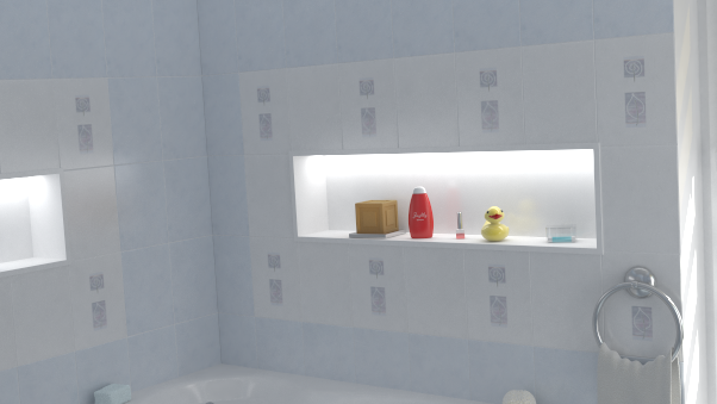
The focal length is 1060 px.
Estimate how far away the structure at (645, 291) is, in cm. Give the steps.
Edge pixels: (593, 317), (681, 317)
Real size: about 27.5 cm
Size in the image = 681 - 593 = 88 px
Distance = focal length * real size / size in the image = 1060 * 27.5 / 88 = 331.2 cm
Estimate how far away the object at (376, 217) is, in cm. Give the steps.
Edge pixels: (350, 235), (399, 235)
Real size: about 18.9 cm
Size in the image = 399 - 350 = 49 px
Distance = focal length * real size / size in the image = 1060 * 18.9 / 49 = 408.9 cm
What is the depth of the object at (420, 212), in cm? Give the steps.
Edge pixels: (421, 186), (420, 238)
Real size: about 18.9 cm
Size in the image = sqrt((421 - 420)^2 + (238 - 186)^2) = 52 px
Distance = focal length * real size / size in the image = 1060 * 18.9 / 52 = 385.3 cm
